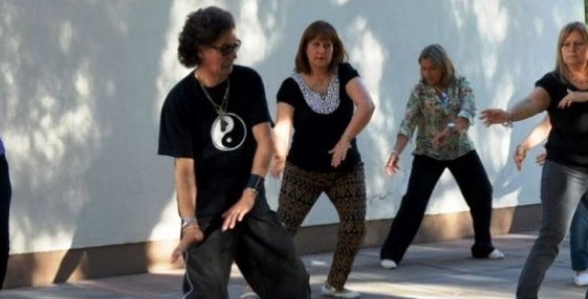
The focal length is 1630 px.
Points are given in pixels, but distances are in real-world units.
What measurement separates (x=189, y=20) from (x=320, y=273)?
15.1ft

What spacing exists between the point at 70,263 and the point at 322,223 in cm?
225

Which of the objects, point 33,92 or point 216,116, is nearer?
point 216,116

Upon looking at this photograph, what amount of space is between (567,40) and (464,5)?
4715 millimetres

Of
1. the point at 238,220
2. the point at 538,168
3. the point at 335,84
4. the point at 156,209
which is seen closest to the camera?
the point at 238,220

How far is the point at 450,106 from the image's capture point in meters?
11.7

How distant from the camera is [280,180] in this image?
12.3 meters

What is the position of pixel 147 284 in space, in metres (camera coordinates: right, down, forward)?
(-1.01, 0.93, 11.23)

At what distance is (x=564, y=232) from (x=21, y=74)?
4031 mm

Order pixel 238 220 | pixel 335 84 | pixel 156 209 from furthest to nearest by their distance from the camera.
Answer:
1. pixel 156 209
2. pixel 335 84
3. pixel 238 220

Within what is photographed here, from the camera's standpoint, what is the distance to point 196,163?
7.35 meters

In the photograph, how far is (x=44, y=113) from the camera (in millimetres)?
11196

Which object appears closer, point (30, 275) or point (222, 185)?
point (222, 185)

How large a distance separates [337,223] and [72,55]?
2801 mm

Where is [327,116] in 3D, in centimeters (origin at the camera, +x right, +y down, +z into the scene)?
(20, -20, 982)

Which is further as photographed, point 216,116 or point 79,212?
point 79,212

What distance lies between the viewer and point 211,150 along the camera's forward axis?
24.1 ft

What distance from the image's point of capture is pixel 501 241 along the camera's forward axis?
530 inches

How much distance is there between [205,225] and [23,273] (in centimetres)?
419

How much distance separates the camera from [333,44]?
969 cm

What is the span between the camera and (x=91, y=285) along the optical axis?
11250 millimetres

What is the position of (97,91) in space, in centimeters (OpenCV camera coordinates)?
(-137, -41, 1144)

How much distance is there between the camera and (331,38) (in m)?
9.66
